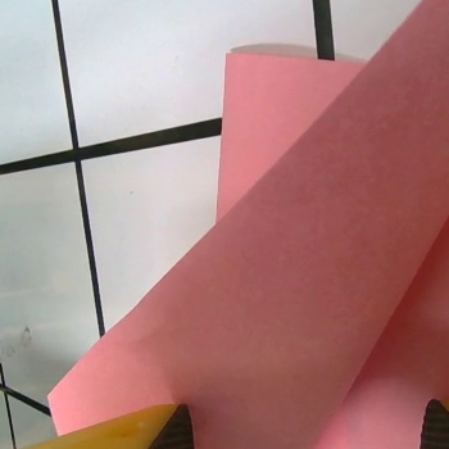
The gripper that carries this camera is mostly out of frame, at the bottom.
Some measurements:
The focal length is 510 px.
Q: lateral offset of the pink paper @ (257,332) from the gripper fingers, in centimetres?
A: 1.0 cm to the left
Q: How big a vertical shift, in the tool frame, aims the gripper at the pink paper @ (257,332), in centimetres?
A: 1.4 cm up
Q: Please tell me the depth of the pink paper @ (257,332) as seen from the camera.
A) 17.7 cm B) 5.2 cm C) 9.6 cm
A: C
